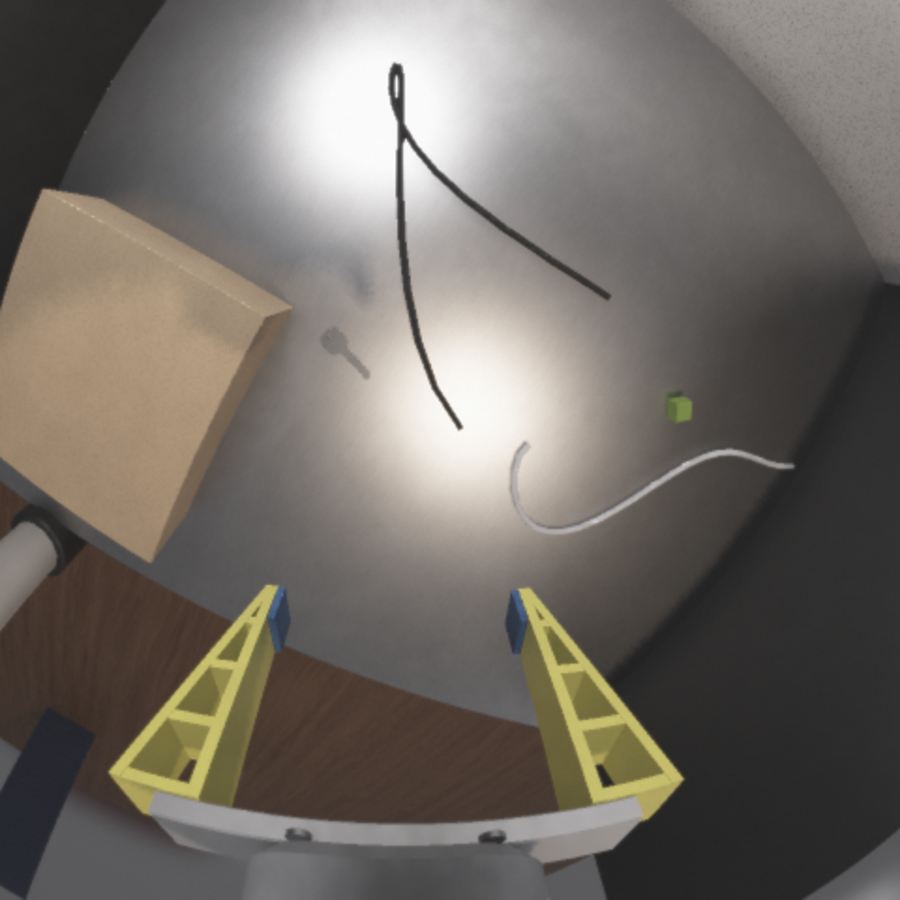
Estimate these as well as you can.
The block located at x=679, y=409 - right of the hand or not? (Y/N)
Y

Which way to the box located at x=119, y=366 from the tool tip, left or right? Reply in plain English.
From the hand's current position, the box located at x=119, y=366 is to the left.

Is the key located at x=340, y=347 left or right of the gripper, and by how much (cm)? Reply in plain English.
For the fingers to line up with the key located at x=340, y=347, the hand should shift 4.8 cm to the left.

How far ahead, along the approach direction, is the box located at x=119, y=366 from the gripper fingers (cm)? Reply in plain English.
Moving straight along its axis, the tool tip reaches the level of the box located at x=119, y=366 after 16.2 cm.

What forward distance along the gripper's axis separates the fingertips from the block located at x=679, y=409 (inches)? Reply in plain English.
Moving straight along its axis, the tool tip reaches the level of the block located at x=679, y=409 after 9.7 in.

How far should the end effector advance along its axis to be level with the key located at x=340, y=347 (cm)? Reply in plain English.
The fingertips would draw even with the key located at x=340, y=347 after a forward move of 25.0 cm.

